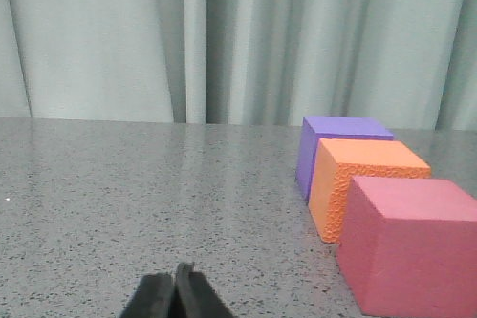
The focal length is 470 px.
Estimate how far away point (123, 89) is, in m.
0.63
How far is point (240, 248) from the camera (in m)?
0.32
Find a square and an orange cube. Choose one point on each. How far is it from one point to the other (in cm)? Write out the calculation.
Square: at (407, 247), depth ≈ 23.4 cm
Orange cube: at (341, 159), depth ≈ 31.3 cm
Offset across the image ≈ 5.0 cm
Depth offset = 31.3 - 23.4 = 7.9 cm
Total distance = sqrt(offset across the image^2 + depth offset^2) = sqrt(5.0^2 + 7.9^2) = 9.3 cm
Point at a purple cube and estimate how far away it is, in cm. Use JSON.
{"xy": [318, 128], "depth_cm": 38.8}
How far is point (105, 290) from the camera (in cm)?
27.1
